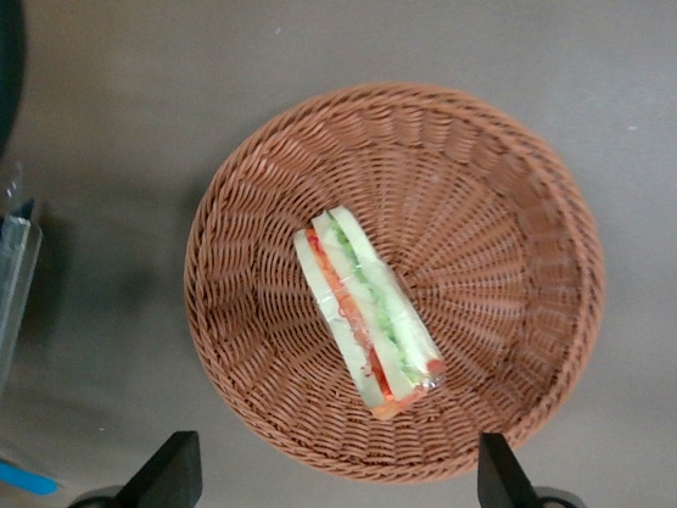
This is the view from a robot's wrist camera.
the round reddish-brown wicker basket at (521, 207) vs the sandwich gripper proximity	The sandwich.
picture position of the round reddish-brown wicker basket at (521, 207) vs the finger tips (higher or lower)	Higher.
